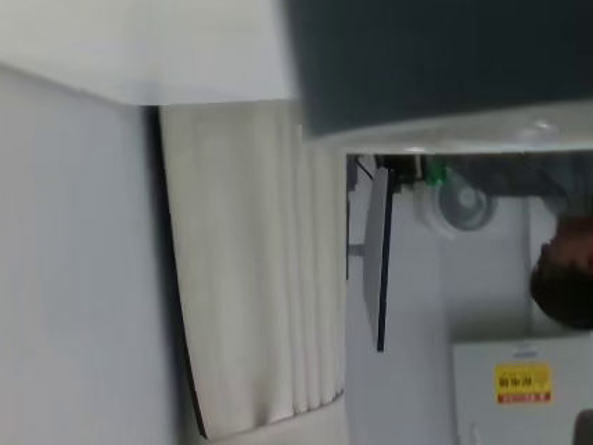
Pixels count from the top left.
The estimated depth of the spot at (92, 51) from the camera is 50 centimetres.
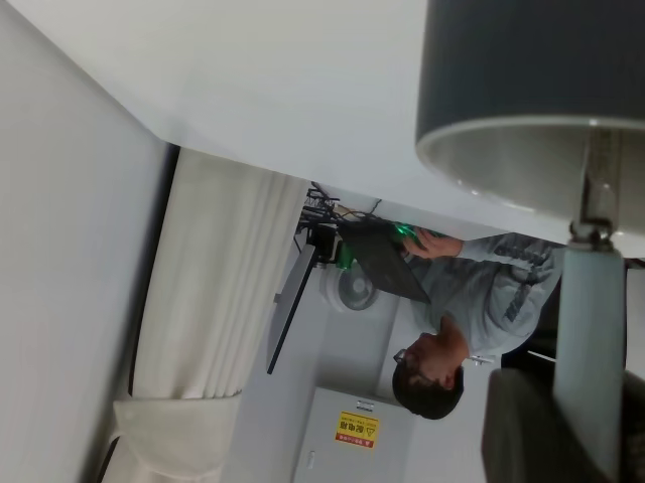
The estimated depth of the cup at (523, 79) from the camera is 8 centimetres.
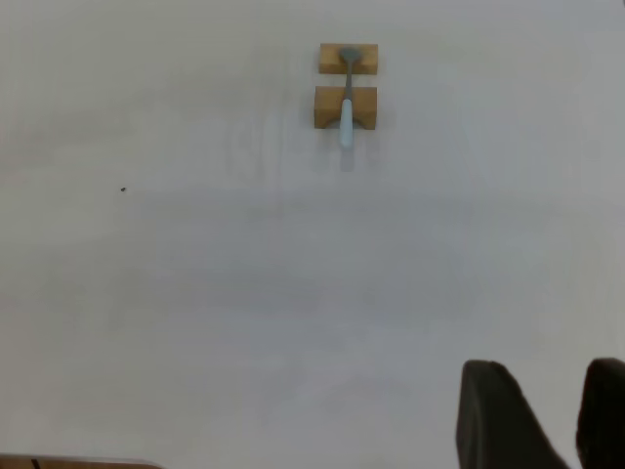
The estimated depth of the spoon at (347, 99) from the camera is 57 centimetres.
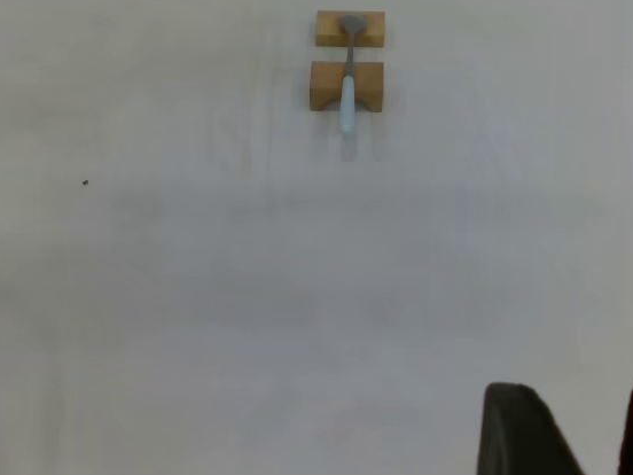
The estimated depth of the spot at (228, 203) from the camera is 55 centimetres.
